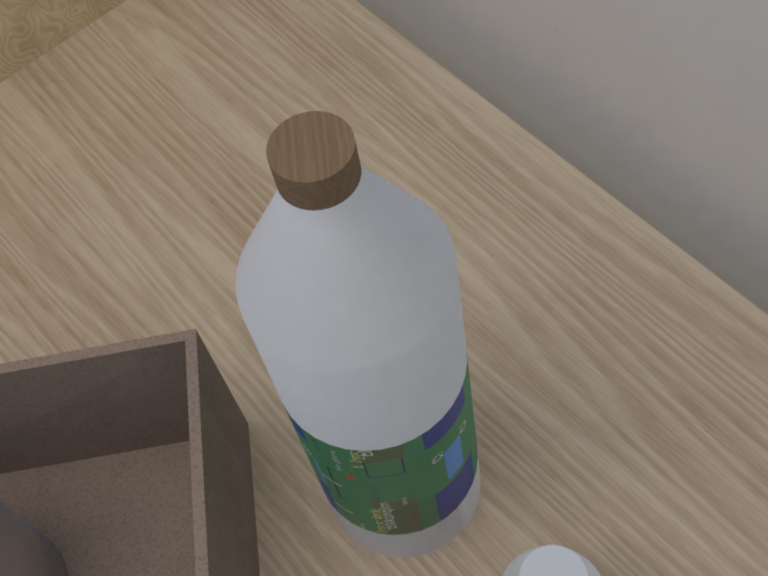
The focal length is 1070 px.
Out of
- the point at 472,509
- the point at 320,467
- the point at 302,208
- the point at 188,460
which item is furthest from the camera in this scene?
the point at 188,460

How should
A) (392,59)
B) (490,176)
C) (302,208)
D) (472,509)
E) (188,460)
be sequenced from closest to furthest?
(302,208) < (472,509) < (188,460) < (490,176) < (392,59)

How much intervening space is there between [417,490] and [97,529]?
217 millimetres

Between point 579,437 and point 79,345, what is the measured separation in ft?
1.057

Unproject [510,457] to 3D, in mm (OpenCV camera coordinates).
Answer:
(73, 98, 621)

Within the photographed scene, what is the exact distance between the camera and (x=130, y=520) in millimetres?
625

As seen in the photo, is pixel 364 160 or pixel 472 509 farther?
pixel 364 160

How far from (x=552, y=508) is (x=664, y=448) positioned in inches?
2.91

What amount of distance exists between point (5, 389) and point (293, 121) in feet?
0.934

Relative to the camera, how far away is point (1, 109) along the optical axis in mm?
811

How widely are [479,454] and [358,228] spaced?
284 mm

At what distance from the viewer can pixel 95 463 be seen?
2.122 ft

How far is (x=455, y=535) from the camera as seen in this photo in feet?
1.965

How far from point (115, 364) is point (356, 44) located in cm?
35.1

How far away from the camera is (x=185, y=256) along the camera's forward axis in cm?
72.1

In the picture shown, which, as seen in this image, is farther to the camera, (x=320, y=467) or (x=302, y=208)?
(x=320, y=467)

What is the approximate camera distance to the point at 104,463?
0.646 meters

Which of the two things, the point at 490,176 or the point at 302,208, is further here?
the point at 490,176

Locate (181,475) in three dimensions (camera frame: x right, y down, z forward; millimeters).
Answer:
(-120, 111, 636)

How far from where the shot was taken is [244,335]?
684mm

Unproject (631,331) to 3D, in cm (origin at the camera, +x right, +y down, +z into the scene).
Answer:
(15.1, 2.7, 65.3)

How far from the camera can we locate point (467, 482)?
0.561 metres

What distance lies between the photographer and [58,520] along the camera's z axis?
0.630 metres
